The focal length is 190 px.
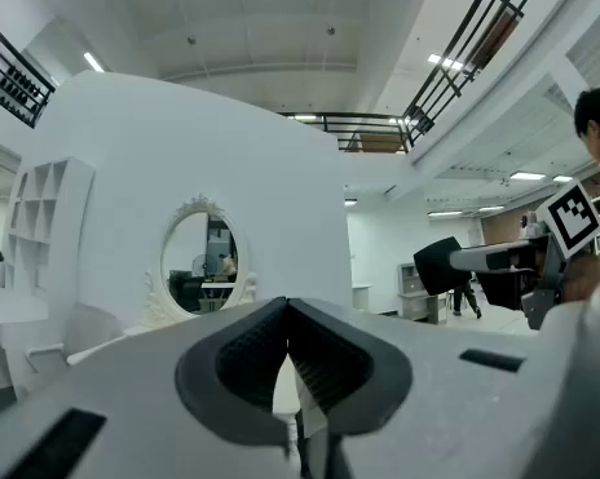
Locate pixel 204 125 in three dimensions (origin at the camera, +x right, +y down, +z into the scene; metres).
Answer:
(-0.656, -0.777, 1.104)

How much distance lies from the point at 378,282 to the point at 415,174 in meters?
2.05

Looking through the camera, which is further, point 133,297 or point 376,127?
point 376,127

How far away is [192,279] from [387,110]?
6404mm

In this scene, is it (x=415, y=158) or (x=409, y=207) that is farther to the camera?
(x=409, y=207)

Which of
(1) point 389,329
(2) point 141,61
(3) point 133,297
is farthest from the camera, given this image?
(2) point 141,61

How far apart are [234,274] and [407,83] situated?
5.91 m

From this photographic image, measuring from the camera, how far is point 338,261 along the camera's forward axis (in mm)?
1078

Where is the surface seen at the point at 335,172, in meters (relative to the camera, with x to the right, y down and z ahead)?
(0.224, -0.408, 1.144)

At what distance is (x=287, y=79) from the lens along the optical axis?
156.95 inches

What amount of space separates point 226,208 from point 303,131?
2.345 ft

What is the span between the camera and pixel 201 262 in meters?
1.00

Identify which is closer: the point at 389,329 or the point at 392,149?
the point at 389,329

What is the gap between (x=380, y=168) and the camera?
2.95 meters

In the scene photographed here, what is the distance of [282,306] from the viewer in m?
0.10

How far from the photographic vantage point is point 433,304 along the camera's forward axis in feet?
12.74

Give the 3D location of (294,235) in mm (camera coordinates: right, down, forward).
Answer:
(-31, -21, 1068)

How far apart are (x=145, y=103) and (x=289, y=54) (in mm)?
4034

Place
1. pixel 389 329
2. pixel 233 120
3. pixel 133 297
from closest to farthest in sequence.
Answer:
pixel 389 329
pixel 133 297
pixel 233 120

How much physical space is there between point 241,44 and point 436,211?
20.610 feet

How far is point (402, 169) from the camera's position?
2.96 metres

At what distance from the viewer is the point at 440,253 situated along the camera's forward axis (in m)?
0.23

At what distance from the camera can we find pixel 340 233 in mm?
1100
